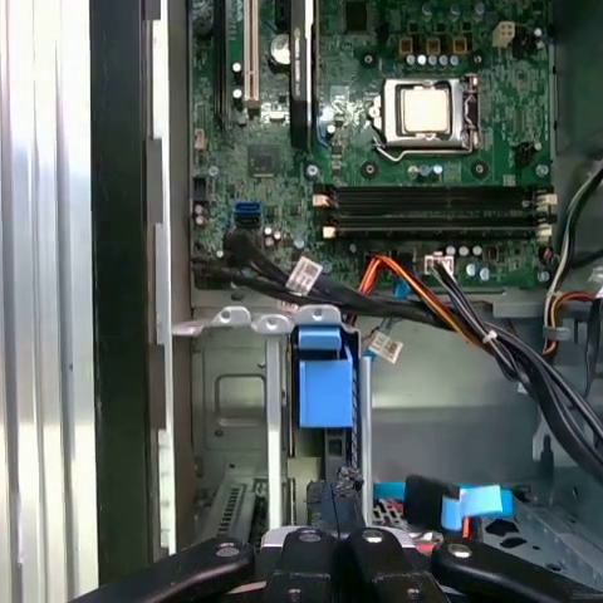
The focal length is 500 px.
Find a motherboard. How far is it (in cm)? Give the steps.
Pixel: (364, 128)
Opposite edges: (192, 145), (550, 145)
Size in the image = 550 - 192 = 358 px
True size ≈ 24.4 cm
Depth = focal length * true size / size in the image = 500 * 24.4 / 358 = 34.1 cm
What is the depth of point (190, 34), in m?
0.333
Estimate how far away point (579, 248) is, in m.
0.348
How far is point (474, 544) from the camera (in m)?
0.112
